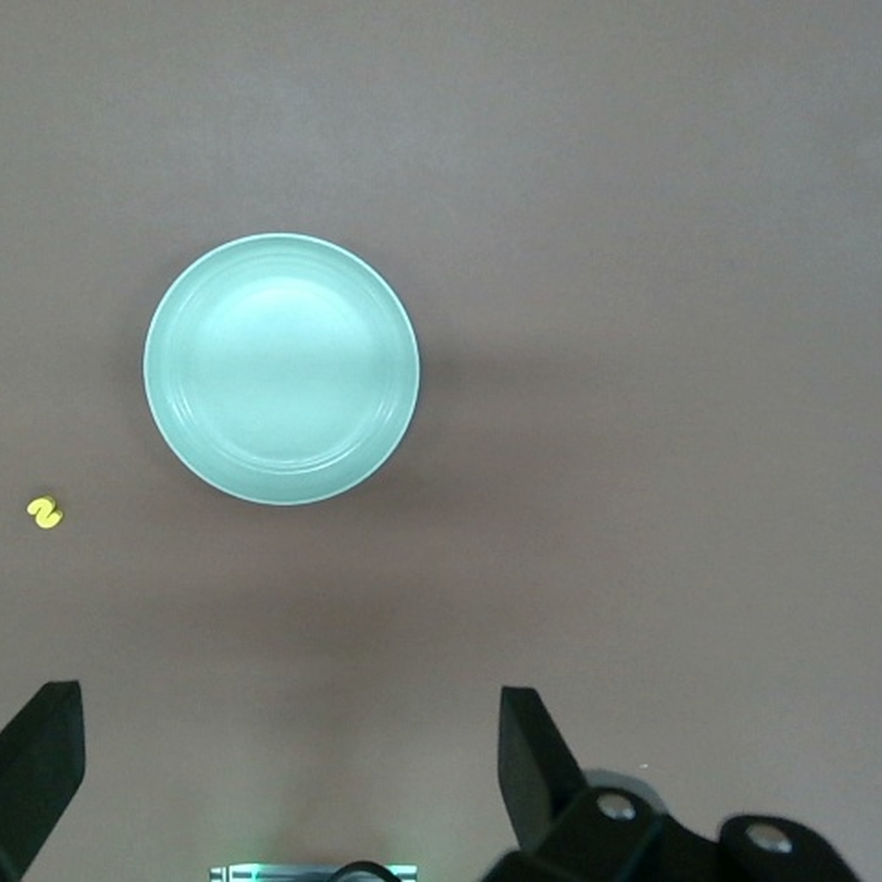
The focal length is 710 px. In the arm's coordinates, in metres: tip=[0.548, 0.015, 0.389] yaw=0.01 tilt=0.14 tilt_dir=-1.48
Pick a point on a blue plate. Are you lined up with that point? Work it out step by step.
Blue plate: at (282, 357)
Spot straight below the gripper: (320, 395)
Offset right in the picture ≈ -0.029 m
Offset up in the picture ≈ 0.029 m
Picture right, in the arm's axes = (cos(yaw), sin(yaw)) = (cos(0.01), sin(0.01)) = (1.000, 0.010)
Picture up, in the arm's axes = (-sin(yaw), cos(yaw)) = (-0.010, 1.000)
Move = offset right × picture right + offset up × picture up = -0.029 × (1.000, 0.010) + 0.029 × (-0.010, 1.000) = (-0.029, 0.029) m
Target = tip + move = (0.548, 0.015) + (-0.029, 0.029) = (0.519, 0.044) m
Length of the move = √((-0.029)² + 0.029²) = 0.041 m
Lined up (within 0.02 m)? 0.041 ≥ 0.02, so no
